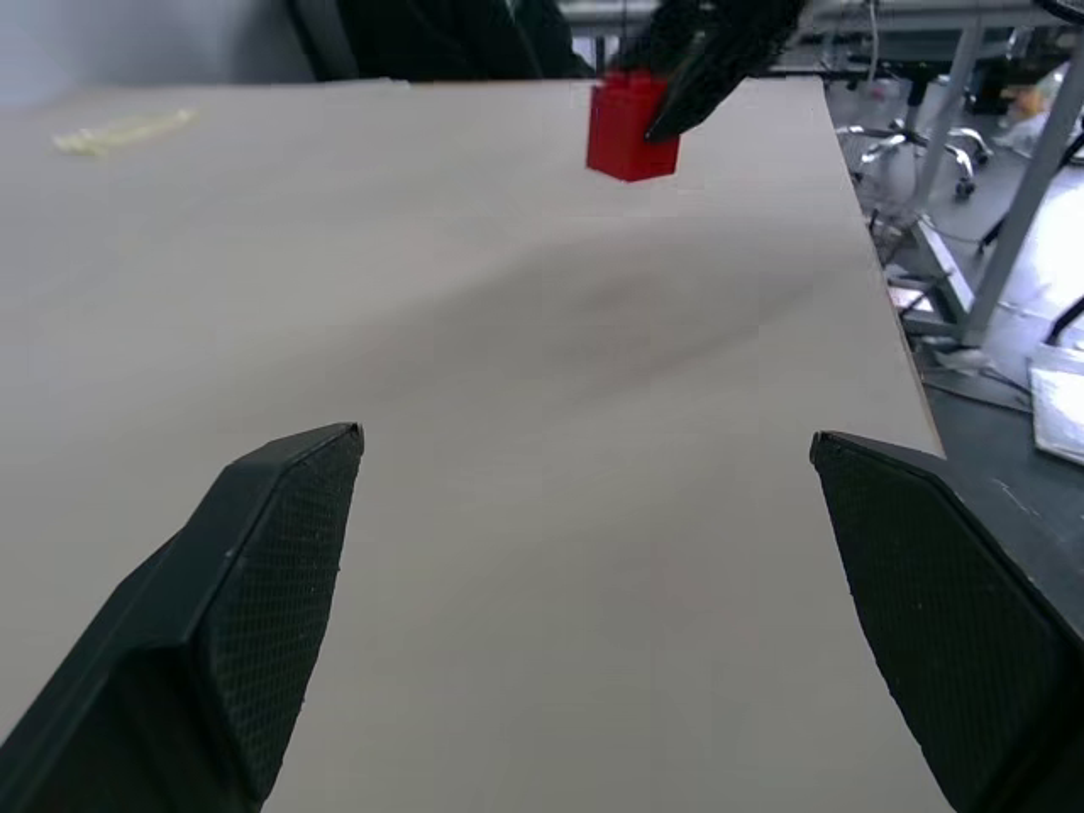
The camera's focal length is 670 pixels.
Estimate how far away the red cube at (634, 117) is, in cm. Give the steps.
Real size ~ 5.1 cm
Edge pixels: (631, 182), (637, 72)
Size in the image = sqrt((637 - 631)**2 + (182 - 72)**2) = 110 px
Depth = focal length * real size / size in the image = 670 * 5.1 / 110 = 31.1 cm
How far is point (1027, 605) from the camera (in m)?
0.060
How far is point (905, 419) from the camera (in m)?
0.232
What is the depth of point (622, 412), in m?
0.245
